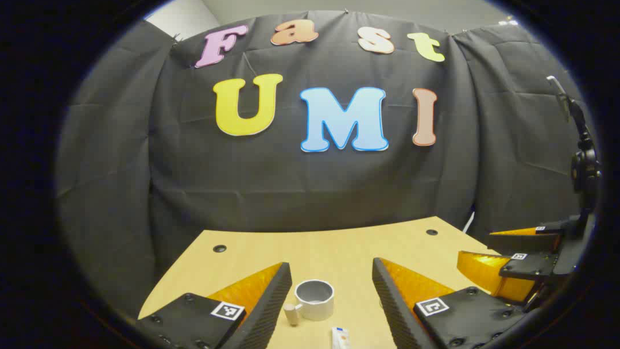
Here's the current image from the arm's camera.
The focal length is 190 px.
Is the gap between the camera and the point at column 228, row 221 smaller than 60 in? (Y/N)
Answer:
Y
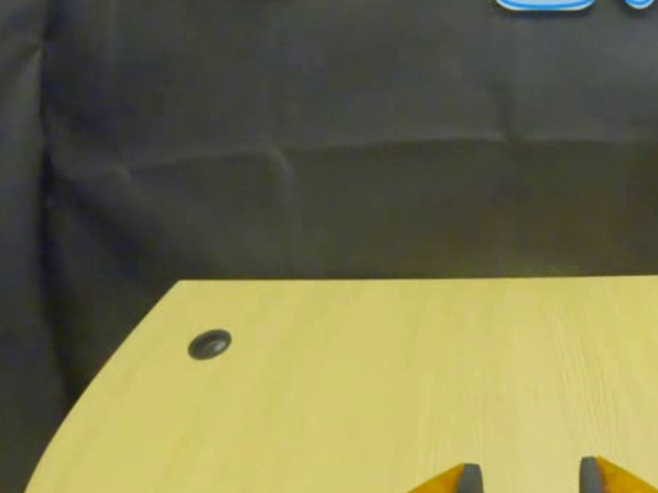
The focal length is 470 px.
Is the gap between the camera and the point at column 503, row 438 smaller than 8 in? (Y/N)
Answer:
N
